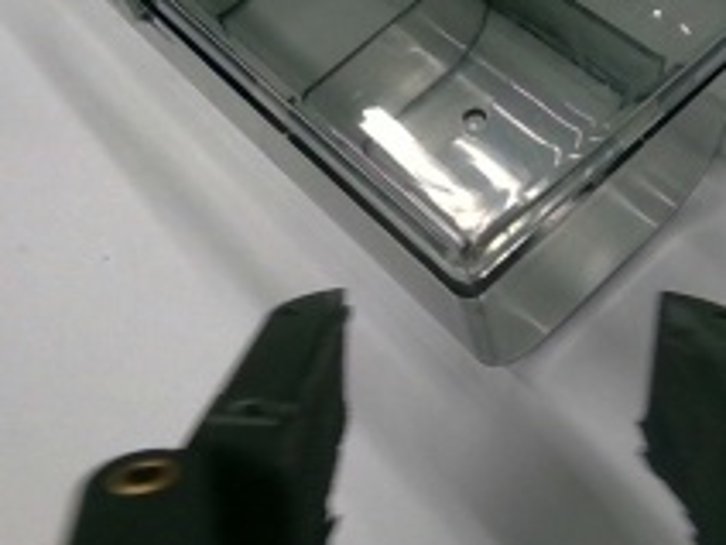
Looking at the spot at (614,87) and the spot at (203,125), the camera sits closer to the spot at (614,87).
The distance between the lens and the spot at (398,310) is 15.2 cm.
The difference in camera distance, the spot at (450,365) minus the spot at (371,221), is 3.6 cm.
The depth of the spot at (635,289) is 14.2 cm.
